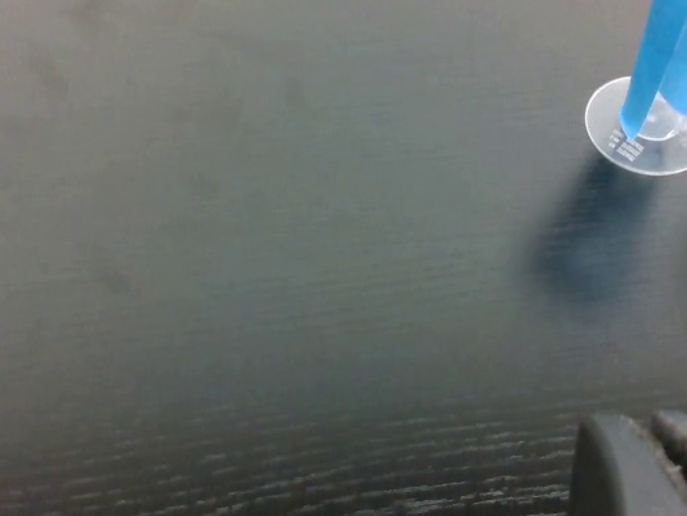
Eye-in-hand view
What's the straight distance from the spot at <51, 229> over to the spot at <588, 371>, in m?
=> 0.214 meters or so.
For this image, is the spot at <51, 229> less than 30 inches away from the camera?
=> yes
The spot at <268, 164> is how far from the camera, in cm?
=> Roughly 34.4 centimeters from the viewpoint.
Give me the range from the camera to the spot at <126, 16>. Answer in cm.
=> Maybe 38.9 centimeters.
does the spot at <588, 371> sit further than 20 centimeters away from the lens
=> yes
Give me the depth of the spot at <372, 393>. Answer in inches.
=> Estimated at 11.5 inches.
